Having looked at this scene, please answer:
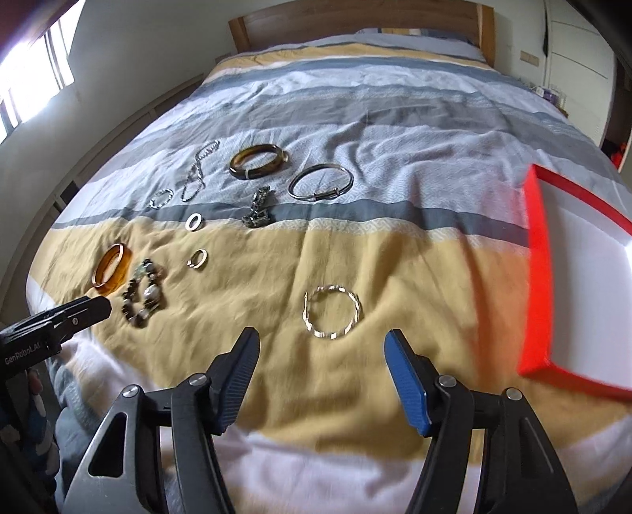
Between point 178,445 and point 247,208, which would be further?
point 247,208

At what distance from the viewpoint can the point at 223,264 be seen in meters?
0.200

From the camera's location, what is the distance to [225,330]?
0.515ft

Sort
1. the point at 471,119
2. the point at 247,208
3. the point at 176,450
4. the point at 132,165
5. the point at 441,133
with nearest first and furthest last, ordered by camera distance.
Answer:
the point at 176,450 < the point at 247,208 < the point at 441,133 < the point at 471,119 < the point at 132,165

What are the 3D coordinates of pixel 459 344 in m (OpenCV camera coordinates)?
(0.086, 0.046, 0.129)

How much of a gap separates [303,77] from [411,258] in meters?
0.739

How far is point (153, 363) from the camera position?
15.2 cm

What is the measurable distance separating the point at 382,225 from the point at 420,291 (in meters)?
0.063

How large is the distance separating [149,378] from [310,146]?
0.315 metres

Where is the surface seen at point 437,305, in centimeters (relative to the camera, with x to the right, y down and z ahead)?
(7.7, 2.3, 14.6)

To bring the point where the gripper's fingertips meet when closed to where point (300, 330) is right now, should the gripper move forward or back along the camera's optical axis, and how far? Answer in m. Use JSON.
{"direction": "forward", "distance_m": 0.030}

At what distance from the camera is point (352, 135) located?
0.294 meters

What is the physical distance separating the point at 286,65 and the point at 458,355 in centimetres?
130.7

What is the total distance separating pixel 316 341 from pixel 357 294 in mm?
42

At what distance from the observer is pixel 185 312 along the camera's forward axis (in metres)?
0.169

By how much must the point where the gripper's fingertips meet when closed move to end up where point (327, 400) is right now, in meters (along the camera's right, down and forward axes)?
(0.002, 0.041, 0.000)

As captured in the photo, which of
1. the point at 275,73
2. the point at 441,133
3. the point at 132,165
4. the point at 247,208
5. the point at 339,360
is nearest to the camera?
the point at 339,360

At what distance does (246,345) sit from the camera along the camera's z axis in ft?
0.306

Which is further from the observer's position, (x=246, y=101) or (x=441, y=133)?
(x=246, y=101)

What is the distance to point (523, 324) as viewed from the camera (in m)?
0.130

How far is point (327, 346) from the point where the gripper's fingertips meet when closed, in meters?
0.025

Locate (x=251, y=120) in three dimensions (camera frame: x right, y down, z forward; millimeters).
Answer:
(-136, -289, 394)

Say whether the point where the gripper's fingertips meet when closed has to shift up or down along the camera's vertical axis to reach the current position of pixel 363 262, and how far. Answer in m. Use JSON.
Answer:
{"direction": "up", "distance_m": 0.042}

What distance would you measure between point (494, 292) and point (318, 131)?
1.001 ft

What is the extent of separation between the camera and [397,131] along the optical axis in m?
0.285

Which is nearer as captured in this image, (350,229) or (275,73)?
(350,229)

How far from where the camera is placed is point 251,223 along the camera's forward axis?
22.5 centimetres
